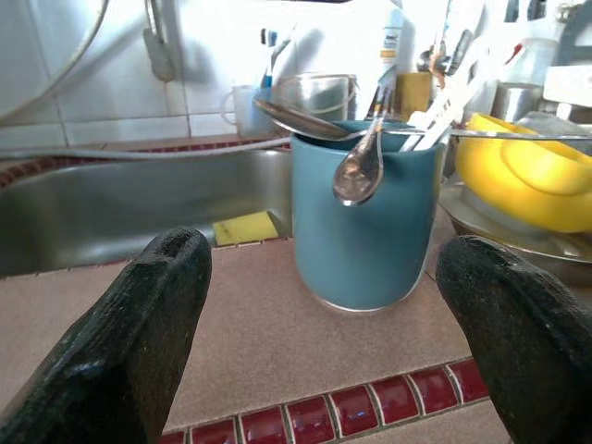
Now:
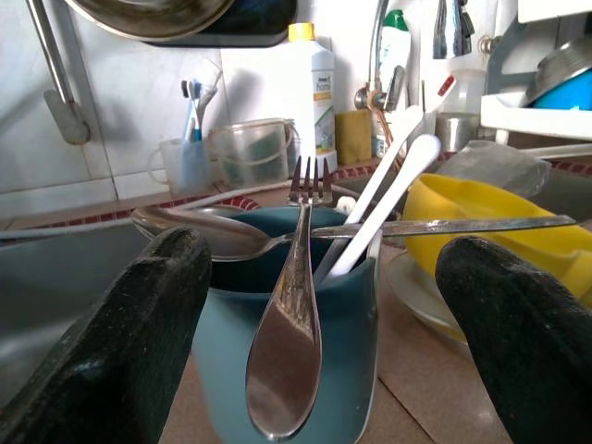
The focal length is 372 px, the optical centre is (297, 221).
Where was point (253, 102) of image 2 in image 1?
[318, 56]
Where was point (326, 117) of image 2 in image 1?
[388, 75]
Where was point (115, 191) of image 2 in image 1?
[188, 128]
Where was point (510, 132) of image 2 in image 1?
[572, 107]
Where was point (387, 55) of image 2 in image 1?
[456, 18]
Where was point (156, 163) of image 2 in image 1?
[228, 105]
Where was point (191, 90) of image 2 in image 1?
[268, 37]
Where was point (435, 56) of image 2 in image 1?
[506, 19]
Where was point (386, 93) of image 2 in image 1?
[449, 57]
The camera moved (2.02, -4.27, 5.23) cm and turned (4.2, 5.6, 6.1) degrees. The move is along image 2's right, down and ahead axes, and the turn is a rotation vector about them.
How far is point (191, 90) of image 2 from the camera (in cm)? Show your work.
Match in image 1: (268, 37)
Lens distortion: small
Without the rotation = (268, 37) rotated by (-4.2, -5.6, -6.1) degrees = (215, 73)
Shift in x = 215 - 191 = 24 px
Pixels from centre = 215 - 297 = -82 px
Depth = (focal length * move right - pixels from centre * move ahead) / shift = (372 * 2.02 - (-82) * 5.23) / 24 = (751.44 - (-428.86)) / 24 = 1180.3 / 24 = 49.2 cm
